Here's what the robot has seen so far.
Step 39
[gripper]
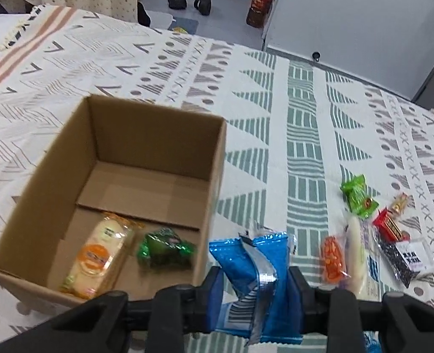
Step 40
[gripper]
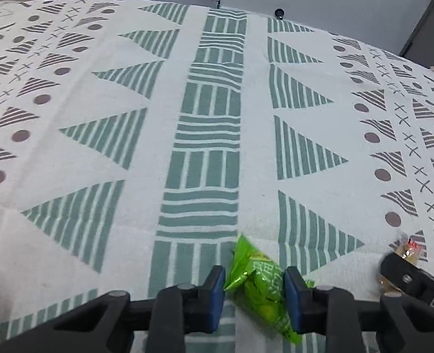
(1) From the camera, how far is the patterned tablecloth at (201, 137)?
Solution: 25 cm
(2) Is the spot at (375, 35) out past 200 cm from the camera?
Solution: no
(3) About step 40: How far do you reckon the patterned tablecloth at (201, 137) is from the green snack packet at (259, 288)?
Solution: 14 cm
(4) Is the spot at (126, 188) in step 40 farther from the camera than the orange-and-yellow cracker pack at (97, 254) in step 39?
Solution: no
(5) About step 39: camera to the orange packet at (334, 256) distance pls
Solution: 31 cm
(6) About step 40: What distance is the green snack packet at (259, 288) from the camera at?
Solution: 14 cm
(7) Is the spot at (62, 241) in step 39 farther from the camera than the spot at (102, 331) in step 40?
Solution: yes
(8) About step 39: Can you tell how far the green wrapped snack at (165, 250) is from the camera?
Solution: 27 cm
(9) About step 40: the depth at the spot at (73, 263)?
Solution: 18 cm
